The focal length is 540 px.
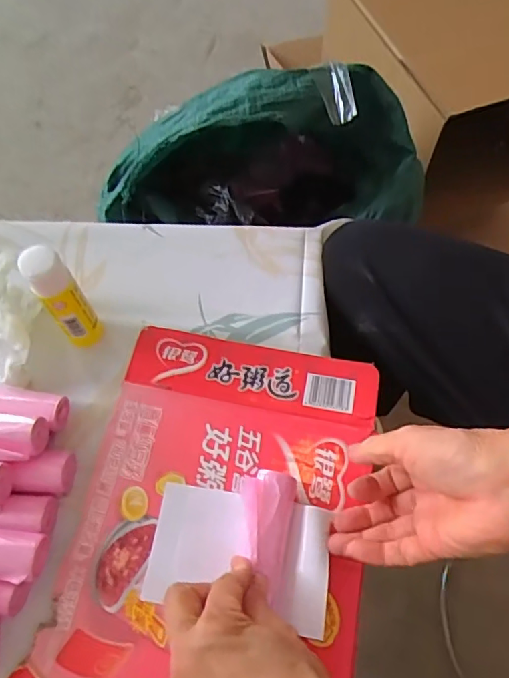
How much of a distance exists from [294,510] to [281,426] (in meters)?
0.069

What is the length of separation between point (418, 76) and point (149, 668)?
0.773 metres

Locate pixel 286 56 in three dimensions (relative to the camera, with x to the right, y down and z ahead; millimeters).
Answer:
(69, -612, 1160)

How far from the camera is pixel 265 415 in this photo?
1.362 ft

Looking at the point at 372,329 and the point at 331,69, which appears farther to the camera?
the point at 331,69

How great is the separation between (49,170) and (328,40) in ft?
2.023

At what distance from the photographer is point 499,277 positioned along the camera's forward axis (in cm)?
42.8

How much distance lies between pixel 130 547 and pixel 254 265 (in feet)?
0.829

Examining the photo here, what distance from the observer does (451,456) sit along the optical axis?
0.927 feet

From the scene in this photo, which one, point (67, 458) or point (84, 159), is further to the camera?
point (84, 159)

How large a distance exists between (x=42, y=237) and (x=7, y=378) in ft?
0.487

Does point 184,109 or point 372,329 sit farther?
point 184,109

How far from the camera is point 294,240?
0.495 m

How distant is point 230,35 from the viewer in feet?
4.145

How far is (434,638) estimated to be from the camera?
0.741 meters

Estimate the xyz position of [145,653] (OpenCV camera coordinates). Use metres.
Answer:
(-0.070, 0.203, 0.345)

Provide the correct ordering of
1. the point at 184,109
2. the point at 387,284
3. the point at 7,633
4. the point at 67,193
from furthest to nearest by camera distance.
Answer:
the point at 67,193, the point at 184,109, the point at 387,284, the point at 7,633

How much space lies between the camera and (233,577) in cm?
30.9

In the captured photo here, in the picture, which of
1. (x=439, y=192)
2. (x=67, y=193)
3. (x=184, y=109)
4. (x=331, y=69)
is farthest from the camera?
(x=67, y=193)

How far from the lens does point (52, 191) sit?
110.2cm

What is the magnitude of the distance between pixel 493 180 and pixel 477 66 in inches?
9.02

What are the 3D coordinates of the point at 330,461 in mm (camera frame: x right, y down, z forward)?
(57, 91, 400)

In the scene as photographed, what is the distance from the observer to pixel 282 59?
1159 millimetres
